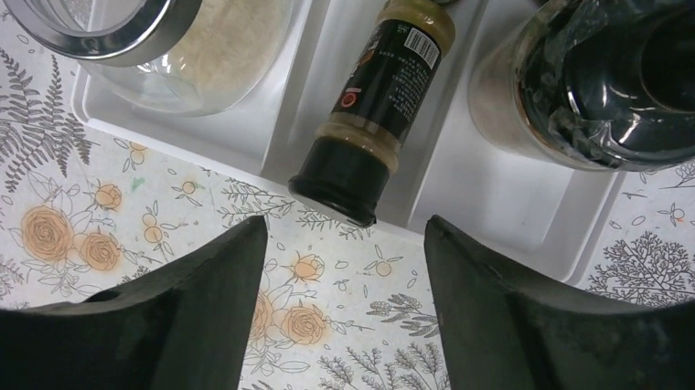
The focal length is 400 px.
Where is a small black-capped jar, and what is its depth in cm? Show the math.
Pixel: (351, 163)
Endpoints: (342, 90), (411, 124)
Span in pixels = sqrt((411 - 342)**2 + (124 - 90)**2) = 77 px
Real span ~ 3.4 cm
Depth = focal length * real span / span in pixels = 400 * 3.4 / 77 = 17.7 cm
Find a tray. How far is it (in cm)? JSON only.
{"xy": [526, 205], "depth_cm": 22.1}
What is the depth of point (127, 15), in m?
0.127
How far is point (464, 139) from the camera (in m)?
0.222
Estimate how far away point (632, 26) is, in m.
0.101
